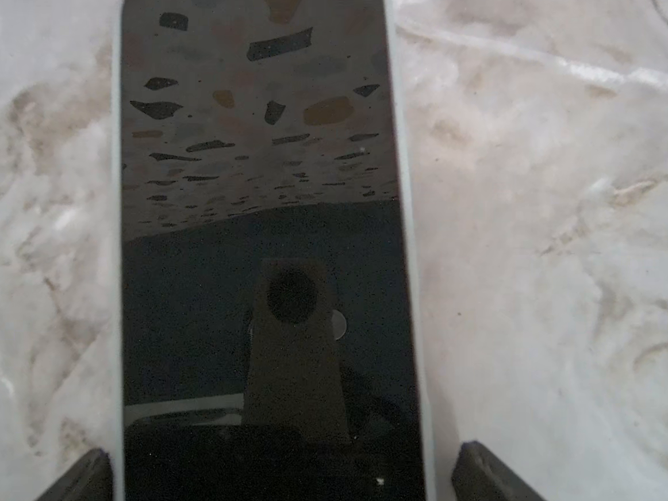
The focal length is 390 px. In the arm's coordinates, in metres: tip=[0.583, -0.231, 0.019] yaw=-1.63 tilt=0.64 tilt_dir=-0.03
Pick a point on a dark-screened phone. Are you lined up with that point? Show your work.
Dark-screened phone: pixel (263, 187)
Going straight down, the gripper lands at: (279, 476)
Gap right in the picture ≈ -0.005 m
Gap up in the picture ≈ 0.067 m
Picture right, in the arm's axes = (cos(yaw), sin(yaw)) = (cos(-1.63), sin(-1.63)) = (-0.059, -0.998)
Picture up, in the arm's axes = (-sin(yaw), cos(yaw)) = (0.998, -0.059)
Move = gap right × picture right + gap up × picture up = -0.005 × (-0.059, -0.998) + 0.067 × (0.998, -0.059) = (0.067, 0.001) m
New position = tip + move = (0.583, -0.231) + (0.067, 0.001) = (0.650, -0.230) m
Distance to move = √(0.067² + 0.001²) = 0.067 m
Lined up (within 0.02 m)? 0.067 ≥ 0.02, so no
